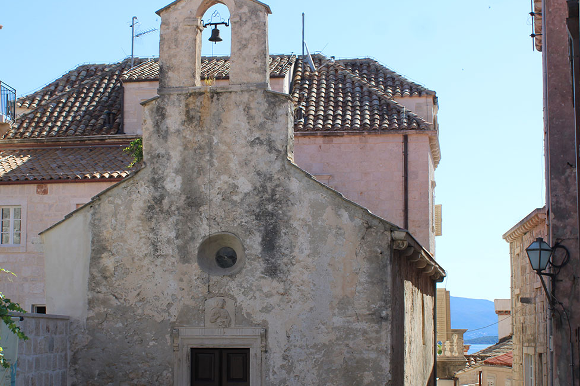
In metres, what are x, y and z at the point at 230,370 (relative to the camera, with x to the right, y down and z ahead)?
(-0.98, 2.91, 14.00)

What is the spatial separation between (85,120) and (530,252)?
15010 mm

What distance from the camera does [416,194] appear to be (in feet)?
79.8

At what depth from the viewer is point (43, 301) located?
74.3 ft

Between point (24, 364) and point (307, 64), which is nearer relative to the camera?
point (24, 364)

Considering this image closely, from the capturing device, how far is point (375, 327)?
13396 mm

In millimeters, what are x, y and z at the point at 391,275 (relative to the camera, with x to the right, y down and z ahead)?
(1590, 1295, 13544)

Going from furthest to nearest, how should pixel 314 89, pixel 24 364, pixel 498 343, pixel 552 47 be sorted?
pixel 498 343, pixel 314 89, pixel 552 47, pixel 24 364

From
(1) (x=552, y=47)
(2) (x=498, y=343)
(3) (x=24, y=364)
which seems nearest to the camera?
(3) (x=24, y=364)

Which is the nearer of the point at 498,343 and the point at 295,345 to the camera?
the point at 295,345

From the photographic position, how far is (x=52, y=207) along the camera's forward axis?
22745 mm

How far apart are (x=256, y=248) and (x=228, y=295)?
35.1 inches

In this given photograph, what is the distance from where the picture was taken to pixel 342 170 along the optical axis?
24284 millimetres

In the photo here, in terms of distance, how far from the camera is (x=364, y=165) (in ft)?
79.8

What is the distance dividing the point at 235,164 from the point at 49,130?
41.9 feet

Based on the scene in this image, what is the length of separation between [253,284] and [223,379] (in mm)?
1640

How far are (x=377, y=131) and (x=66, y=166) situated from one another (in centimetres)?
860

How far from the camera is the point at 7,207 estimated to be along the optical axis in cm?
2297

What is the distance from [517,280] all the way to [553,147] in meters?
11.4

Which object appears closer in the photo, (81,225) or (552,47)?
(81,225)

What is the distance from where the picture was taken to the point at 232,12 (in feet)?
48.1

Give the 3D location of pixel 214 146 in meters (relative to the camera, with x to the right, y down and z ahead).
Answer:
(-1.27, -0.78, 14.46)

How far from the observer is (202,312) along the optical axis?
14.0 meters
